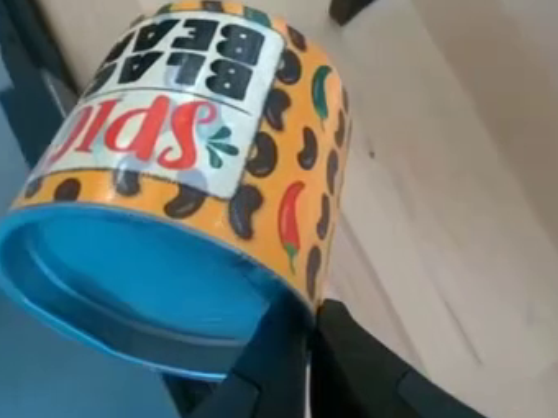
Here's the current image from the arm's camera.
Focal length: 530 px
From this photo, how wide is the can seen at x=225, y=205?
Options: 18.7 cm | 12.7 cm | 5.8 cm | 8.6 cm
5.8 cm
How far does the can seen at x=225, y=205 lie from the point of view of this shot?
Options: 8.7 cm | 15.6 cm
8.7 cm
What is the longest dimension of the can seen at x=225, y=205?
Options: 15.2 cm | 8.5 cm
8.5 cm
